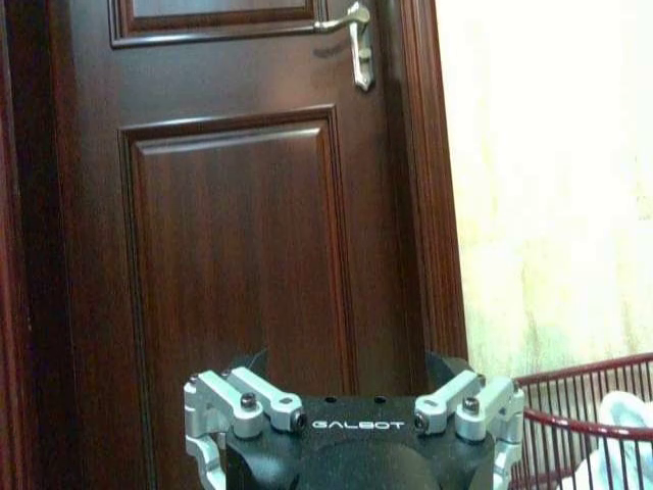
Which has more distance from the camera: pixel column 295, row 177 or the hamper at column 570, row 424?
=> Pixel column 295, row 177
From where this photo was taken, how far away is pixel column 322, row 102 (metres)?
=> 0.712 m
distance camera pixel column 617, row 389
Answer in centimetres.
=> 63.5 cm
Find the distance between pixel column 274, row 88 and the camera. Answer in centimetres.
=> 70.2 cm
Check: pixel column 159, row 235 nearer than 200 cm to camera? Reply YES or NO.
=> YES
